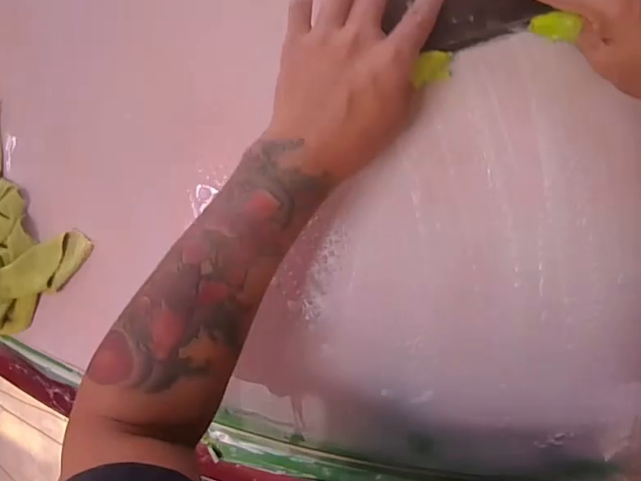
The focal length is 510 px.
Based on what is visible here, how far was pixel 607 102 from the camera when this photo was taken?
31.6cm

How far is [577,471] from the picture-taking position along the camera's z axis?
1.171 feet

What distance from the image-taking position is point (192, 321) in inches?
11.05

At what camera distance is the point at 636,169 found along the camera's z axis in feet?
1.041

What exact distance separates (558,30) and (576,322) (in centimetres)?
21.5

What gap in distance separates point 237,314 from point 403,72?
0.174 meters

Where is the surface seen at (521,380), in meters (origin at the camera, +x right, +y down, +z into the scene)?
(0.146, 0.109, 0.351)

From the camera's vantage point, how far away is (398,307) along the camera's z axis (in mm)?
358

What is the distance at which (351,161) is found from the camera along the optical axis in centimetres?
30.2

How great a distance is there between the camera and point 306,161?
0.970 feet

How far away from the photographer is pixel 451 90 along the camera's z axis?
13.22 inches

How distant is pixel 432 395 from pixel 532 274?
117 mm

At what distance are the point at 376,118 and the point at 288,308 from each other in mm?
162

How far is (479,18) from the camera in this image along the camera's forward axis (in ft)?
1.032

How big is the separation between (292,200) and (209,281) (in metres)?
0.067

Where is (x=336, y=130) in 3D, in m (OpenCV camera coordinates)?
(0.009, -0.064, 0.293)

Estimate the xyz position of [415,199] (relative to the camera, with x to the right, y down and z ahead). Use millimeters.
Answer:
(66, -29, 350)

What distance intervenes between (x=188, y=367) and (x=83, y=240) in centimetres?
20.7
